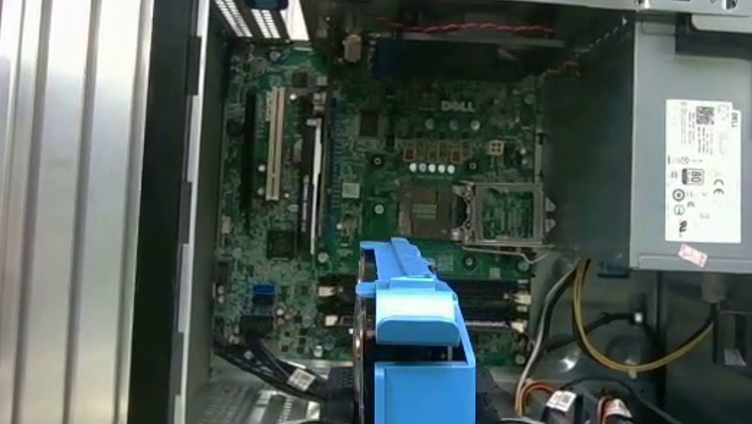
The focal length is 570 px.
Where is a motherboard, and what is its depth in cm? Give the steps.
Pixel: (347, 149)
Opposite edges: (223, 192), (545, 211)
Size in pixels = √((545 − 223)² + (211 − 192)²) = 323 px
Actual size ≈ 24.5 cm
Depth = focal length × actual size ÷ size in pixels = 570 × 24.5 ÷ 323 = 43.2 cm
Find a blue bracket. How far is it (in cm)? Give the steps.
Pixel: (424, 397)
Opposite edges: (374, 370), (474, 362)
Size in pixels = √((474 − 374)² + (370 − 362)²) = 100 px
Actual size ≈ 2.1 cm
Depth = focal length × actual size ÷ size in pixels = 570 × 2.1 ÷ 100 = 12.0 cm
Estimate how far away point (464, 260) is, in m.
0.442
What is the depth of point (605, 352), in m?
0.451
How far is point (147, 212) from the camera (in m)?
0.283
